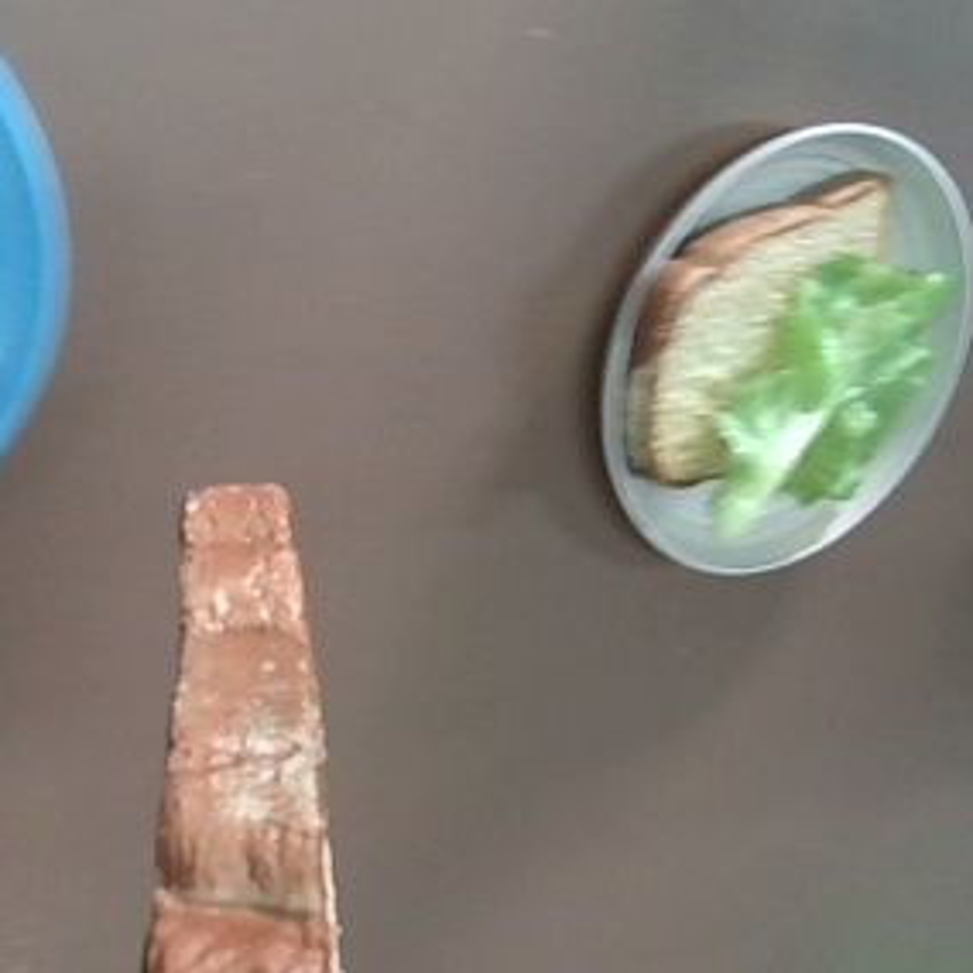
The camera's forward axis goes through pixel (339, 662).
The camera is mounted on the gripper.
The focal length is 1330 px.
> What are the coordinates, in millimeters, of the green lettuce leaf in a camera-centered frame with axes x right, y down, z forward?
(199, -101, 569)
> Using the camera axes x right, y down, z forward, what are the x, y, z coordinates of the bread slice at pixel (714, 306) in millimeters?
(148, -141, 523)
